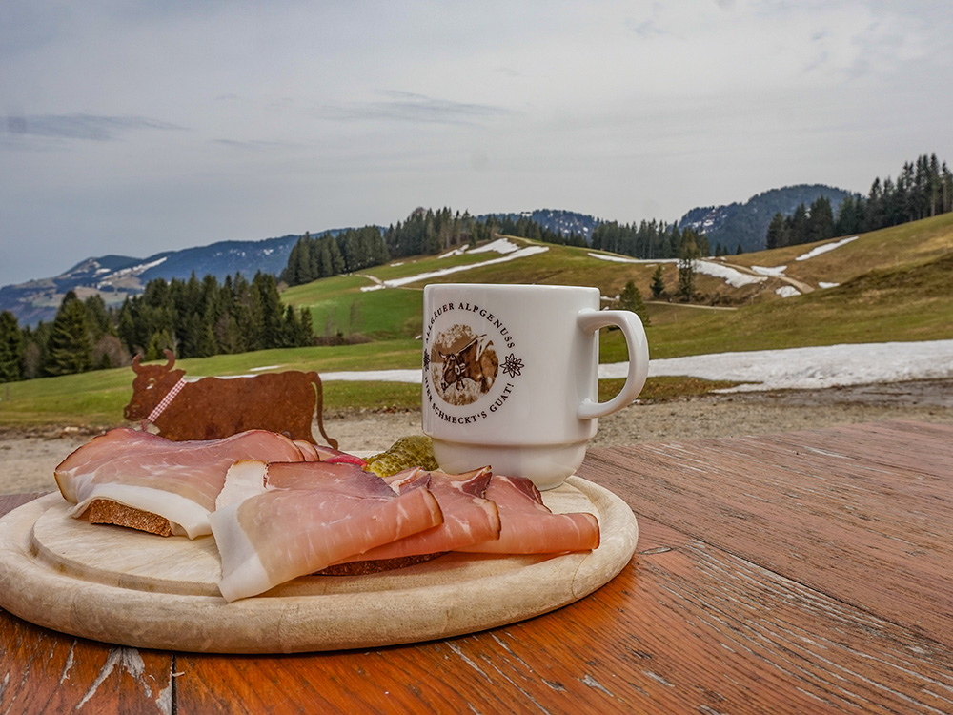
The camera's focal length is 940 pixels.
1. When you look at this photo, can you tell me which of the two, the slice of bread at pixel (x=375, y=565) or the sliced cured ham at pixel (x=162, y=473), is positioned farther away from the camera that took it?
The sliced cured ham lies farther out.
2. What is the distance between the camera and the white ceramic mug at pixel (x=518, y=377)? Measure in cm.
I'd say 43.4cm.
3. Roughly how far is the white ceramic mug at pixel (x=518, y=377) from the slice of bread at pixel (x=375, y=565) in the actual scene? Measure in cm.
I get 12.4cm.
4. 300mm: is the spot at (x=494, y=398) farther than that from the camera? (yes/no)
Yes.
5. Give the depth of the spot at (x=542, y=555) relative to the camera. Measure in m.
Close to 0.365m.
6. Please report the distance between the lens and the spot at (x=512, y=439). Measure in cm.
The depth is 43.8cm.
